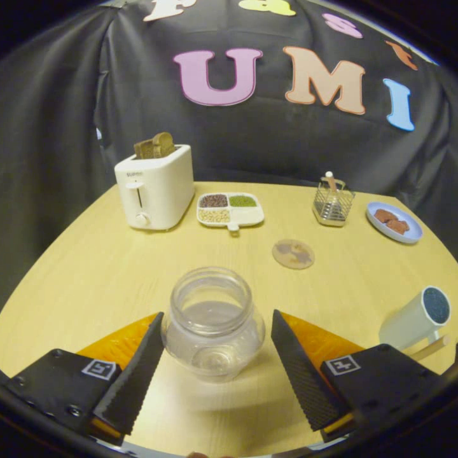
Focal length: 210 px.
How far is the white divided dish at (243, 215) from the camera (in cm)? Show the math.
Actual size ≈ 15.5 cm
Opposite edges: (196, 212), (263, 212)
Size in pixels = 263 - 196 = 67 px
Distance from the camera = focal length · actual size / size in pixels = 210 · 15.5 / 67 = 48.6 cm
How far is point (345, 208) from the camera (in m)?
0.427
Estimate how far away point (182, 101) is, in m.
0.572
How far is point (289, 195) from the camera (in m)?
0.587
